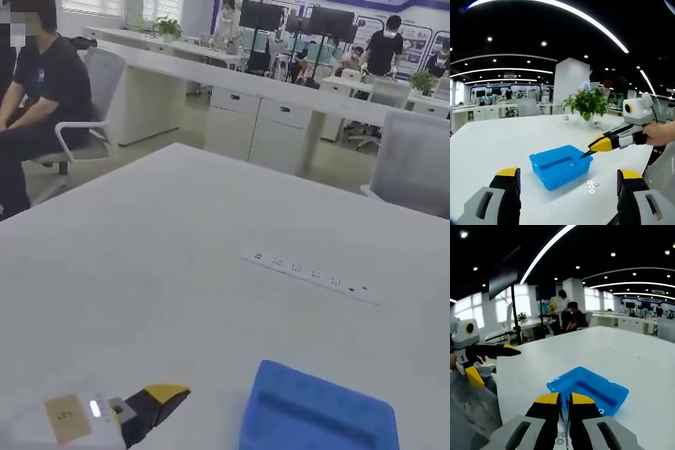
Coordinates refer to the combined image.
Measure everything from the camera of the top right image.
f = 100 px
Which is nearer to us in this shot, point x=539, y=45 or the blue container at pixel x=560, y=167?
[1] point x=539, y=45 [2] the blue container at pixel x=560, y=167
[2]
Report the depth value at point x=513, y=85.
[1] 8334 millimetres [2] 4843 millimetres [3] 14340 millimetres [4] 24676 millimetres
[2]
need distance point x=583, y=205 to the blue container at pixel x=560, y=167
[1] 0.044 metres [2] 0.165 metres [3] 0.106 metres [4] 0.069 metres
[2]
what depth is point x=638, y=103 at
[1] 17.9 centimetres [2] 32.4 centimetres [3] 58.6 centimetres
[1]
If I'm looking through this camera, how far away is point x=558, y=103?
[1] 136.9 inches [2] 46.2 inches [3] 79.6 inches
[1]
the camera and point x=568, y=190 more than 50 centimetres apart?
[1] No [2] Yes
[1]
